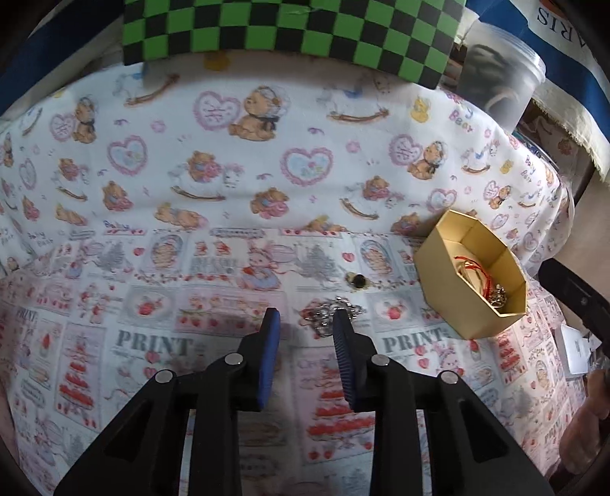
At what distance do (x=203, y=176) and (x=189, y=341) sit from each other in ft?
0.357

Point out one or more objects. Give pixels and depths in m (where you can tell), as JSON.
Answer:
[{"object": "cloth", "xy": [229, 172], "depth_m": 0.149}, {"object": "silver chain", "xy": [328, 315]}, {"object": "small stud", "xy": [357, 281], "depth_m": 0.171}]

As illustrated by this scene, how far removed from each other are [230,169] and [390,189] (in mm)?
124

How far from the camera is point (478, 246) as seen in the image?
0.213m

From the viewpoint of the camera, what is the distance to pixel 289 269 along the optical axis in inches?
6.72

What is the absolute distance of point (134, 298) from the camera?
5.05 inches

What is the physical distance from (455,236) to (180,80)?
0.934 feet

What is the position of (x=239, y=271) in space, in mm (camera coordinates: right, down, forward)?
(-44, 12, 160)

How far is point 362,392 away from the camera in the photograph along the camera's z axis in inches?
2.63

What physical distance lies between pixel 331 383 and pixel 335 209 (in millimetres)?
131

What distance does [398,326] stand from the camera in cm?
15.3

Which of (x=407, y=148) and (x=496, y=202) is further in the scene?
(x=496, y=202)

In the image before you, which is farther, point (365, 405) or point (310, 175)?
point (310, 175)

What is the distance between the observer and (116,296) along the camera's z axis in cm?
12.6

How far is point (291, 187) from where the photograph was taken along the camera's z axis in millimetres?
167

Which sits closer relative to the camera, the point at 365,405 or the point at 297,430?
the point at 365,405

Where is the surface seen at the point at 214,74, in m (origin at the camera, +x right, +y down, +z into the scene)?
(-0.050, -0.100, 0.095)

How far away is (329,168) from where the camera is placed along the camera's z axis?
0.159 metres
